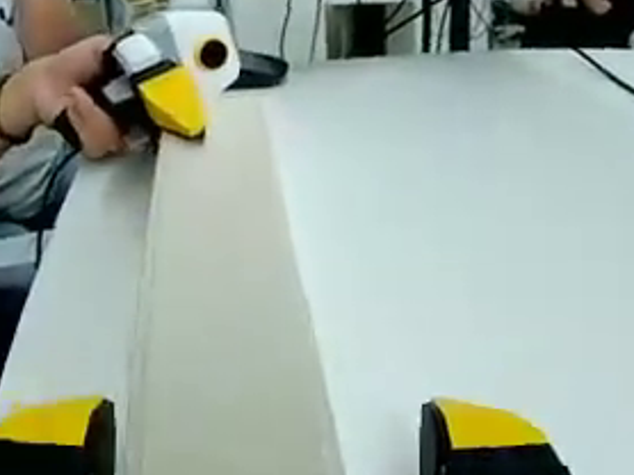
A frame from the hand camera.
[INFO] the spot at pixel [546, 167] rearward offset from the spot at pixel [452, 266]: 8.2 cm
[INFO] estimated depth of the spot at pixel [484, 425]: 9.7 cm
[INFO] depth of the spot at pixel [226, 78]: 34.1 cm
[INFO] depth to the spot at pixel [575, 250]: 23.1 cm
